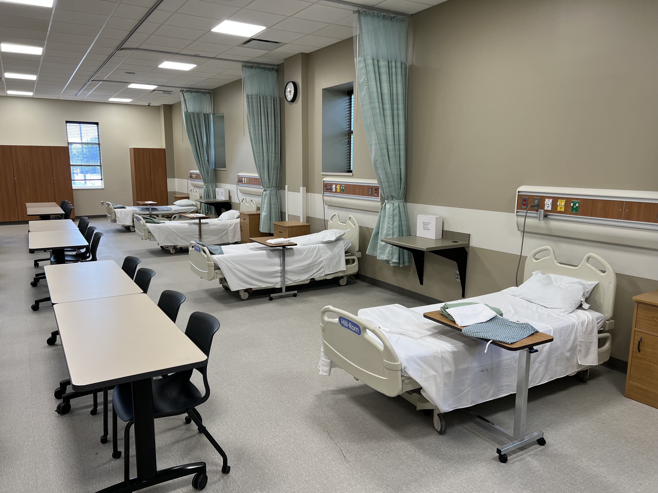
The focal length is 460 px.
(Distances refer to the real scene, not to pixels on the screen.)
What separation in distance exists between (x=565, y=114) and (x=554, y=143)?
225mm

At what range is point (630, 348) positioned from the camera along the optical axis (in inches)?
118

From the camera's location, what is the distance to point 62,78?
8.44 metres

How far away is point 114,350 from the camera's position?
6.75ft

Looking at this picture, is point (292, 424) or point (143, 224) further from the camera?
point (143, 224)

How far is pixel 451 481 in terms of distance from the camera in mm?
2230

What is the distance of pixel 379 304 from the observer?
5.02m

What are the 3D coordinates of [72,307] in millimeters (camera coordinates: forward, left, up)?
(2721, 1504, -359)

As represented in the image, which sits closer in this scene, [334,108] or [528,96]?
[528,96]

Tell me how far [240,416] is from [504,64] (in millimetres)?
3501

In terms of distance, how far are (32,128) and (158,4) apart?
8.89 m

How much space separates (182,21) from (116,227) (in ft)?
22.8

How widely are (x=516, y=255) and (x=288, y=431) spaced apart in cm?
249

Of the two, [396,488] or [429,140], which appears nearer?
[396,488]

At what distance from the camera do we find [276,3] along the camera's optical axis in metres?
4.54

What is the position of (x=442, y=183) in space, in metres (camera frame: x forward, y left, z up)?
(4.68, -1.15, 0.64)

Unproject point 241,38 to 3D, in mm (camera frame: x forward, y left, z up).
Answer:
(5816, 1102, 2606)

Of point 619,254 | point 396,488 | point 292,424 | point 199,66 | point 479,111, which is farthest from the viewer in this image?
point 199,66

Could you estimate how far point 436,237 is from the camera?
15.4ft

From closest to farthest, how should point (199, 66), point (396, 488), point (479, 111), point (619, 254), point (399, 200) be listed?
point (396, 488) → point (619, 254) → point (479, 111) → point (399, 200) → point (199, 66)

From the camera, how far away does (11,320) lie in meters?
4.49

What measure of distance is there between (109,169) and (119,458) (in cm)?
1171

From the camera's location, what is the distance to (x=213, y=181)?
32.7ft
